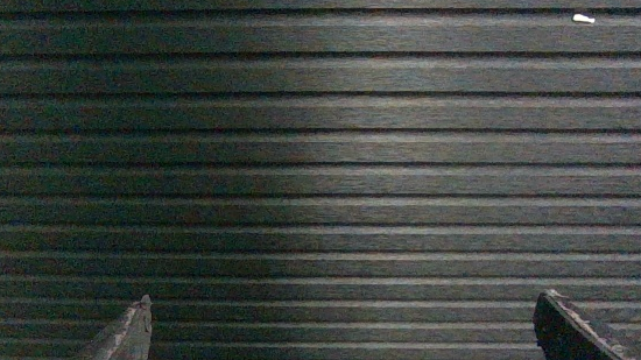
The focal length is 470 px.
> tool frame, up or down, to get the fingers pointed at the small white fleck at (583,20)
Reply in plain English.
In the gripper frame, the vertical direction toward the small white fleck at (583,20) is up.
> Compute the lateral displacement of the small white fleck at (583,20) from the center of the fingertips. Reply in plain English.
The left/right displacement of the small white fleck at (583,20) relative to the tool tip is 141 mm to the right.
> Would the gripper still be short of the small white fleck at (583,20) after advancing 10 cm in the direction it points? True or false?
True
